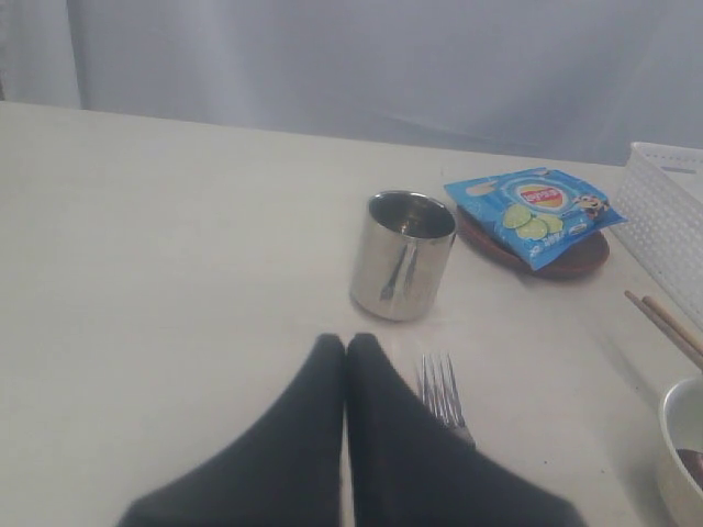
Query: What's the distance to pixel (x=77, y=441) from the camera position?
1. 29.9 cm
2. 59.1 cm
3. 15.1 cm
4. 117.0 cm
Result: 1. 29.9 cm
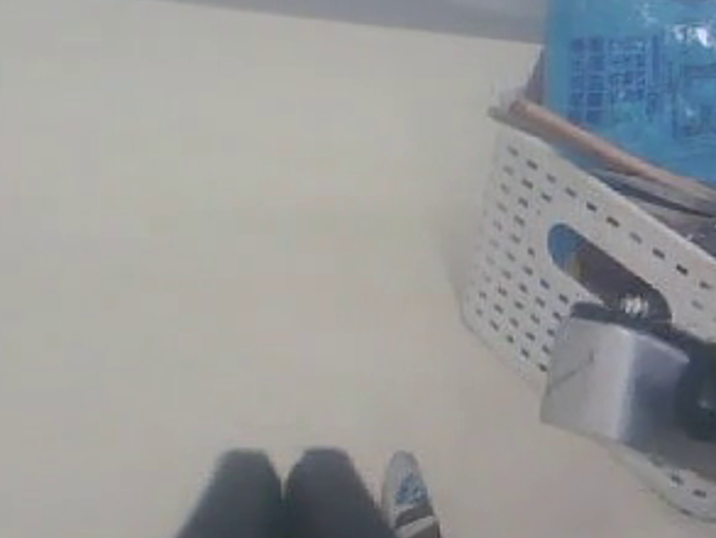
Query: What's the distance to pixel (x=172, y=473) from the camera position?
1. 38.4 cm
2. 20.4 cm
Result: 1. 38.4 cm
